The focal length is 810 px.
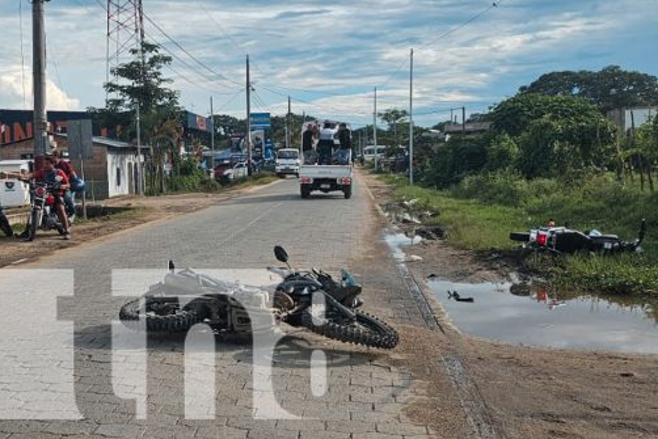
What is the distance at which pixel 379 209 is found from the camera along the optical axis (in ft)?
87.9

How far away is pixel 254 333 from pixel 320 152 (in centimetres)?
2915

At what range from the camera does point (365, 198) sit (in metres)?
33.0

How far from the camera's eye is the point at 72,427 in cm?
466

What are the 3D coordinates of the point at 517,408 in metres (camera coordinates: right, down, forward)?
(1.23, 1.23, 5.26)

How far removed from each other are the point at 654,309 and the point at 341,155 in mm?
25537

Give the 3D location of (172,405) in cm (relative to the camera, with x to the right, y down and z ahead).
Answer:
(-100, 118, 511)

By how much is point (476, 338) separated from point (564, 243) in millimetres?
4823

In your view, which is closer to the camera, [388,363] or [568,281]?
[388,363]

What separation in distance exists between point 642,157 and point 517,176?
783 cm

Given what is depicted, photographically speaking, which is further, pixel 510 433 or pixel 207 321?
pixel 207 321

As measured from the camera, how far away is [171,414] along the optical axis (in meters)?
4.94

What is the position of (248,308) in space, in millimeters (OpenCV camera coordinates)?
(-639, 707, 6393)

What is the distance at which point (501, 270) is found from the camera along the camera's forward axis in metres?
12.1

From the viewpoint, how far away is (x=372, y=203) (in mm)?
29573

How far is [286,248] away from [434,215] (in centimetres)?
980

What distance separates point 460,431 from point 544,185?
22.2 m

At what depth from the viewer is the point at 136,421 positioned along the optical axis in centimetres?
481

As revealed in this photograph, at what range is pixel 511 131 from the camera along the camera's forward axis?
4255cm

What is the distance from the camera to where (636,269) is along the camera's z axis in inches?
414

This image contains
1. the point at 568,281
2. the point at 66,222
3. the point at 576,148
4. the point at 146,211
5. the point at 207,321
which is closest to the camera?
the point at 207,321

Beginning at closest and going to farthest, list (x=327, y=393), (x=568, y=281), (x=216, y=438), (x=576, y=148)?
(x=216, y=438)
(x=327, y=393)
(x=568, y=281)
(x=576, y=148)

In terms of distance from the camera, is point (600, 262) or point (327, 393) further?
point (600, 262)
